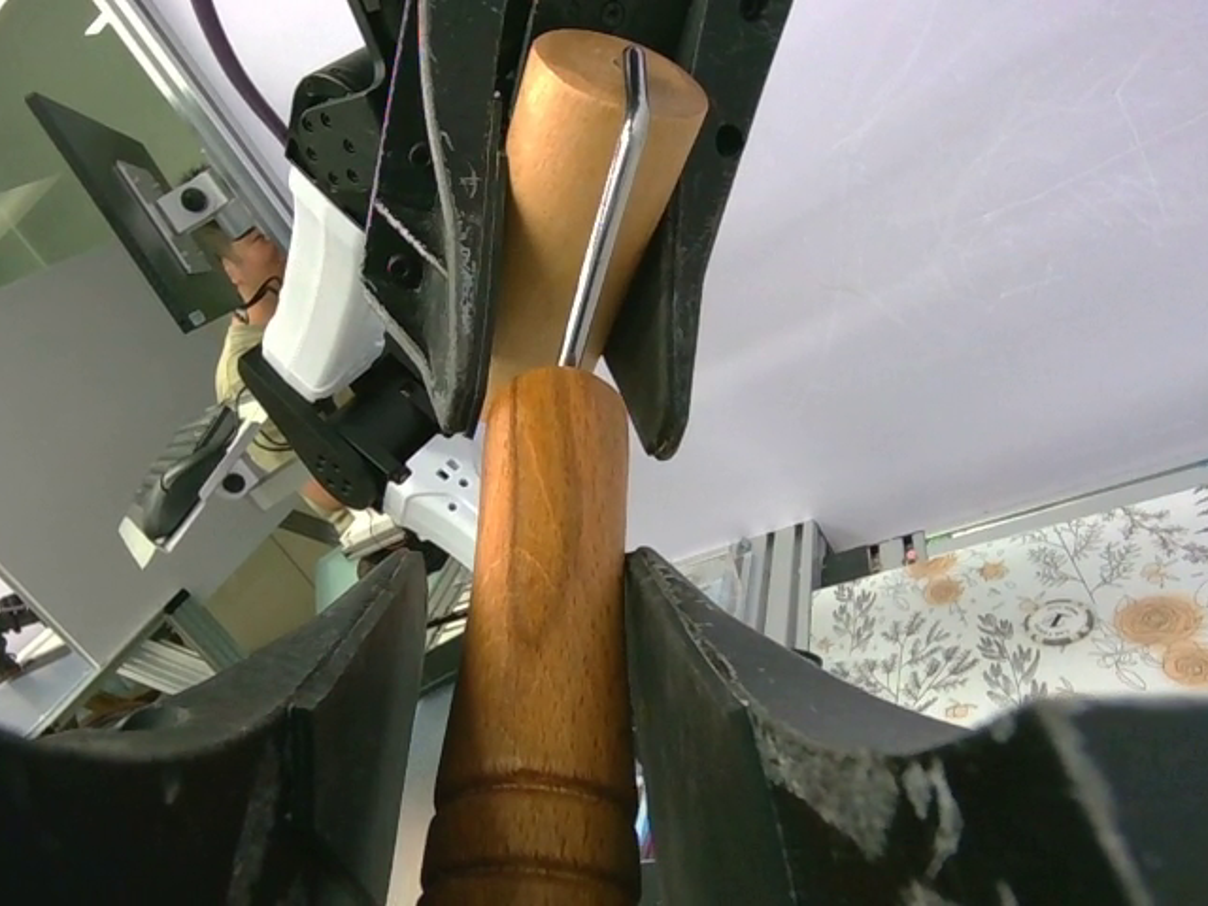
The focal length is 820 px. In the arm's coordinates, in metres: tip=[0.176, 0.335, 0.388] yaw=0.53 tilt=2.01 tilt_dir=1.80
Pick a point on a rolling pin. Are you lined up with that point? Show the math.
Rolling pin: pixel (533, 829)
Going straight down, the gripper lands: below the picture
Error right in the picture ≈ -0.003 m
Error up in the picture ≈ -0.056 m (as if seen from straight overhead; perspective puts the point's pixel above the landing spot)
Picture right, in the arm's axes = (cos(yaw), sin(yaw)) = (cos(0.53), sin(0.53)) = (0.863, 0.506)
Picture up, in the arm's axes = (-sin(yaw), cos(yaw)) = (-0.506, 0.863)
Move = error right * picture right + error up * picture up = -0.003 * (0.863, 0.506) + (-0.056) * (-0.506, 0.863) = (0.026, -0.050) m
Goal = tip + move = (0.176, 0.335) + (0.026, -0.050) = (0.202, 0.285) m
Distance to move = sqrt(0.026^2 + (-0.050)^2) = 0.056 m
Lined up (within 0.02 m)? 0.056 >= 0.02, so no
